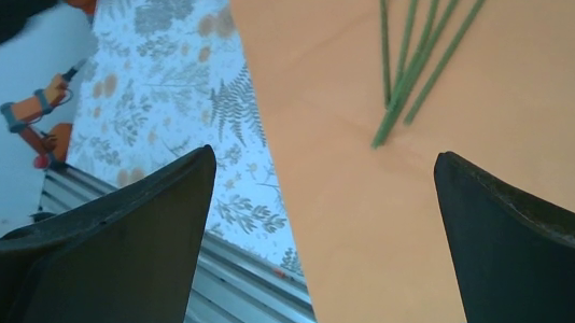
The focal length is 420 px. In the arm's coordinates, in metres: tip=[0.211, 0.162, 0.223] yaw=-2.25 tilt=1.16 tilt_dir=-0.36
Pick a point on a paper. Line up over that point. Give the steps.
Paper: pixel (552, 95)
Where the gripper would land: (494, 173)
Offset right in the image ≈ 0.045 m
Offset up in the image ≈ 0.054 m
Image right, in the arm's axes = (cos(yaw), sin(yaw)) = (cos(-2.25), sin(-2.25)) = (-0.628, -0.778)
Image up, in the arm's axes = (-sin(yaw), cos(yaw)) = (0.778, -0.628)
Move = offset right · image right + offset up · image up = 0.045 · (-0.628, -0.778) + 0.054 · (0.778, -0.628) = (0.014, -0.069) m
Target = tip + move = (0.211, 0.162) + (0.014, -0.069) = (0.225, 0.093) m
Distance to move = √(0.014² + (-0.069)²) = 0.070 m
Lined up already (within 0.02 m)? 0.070 ≥ 0.02, so no
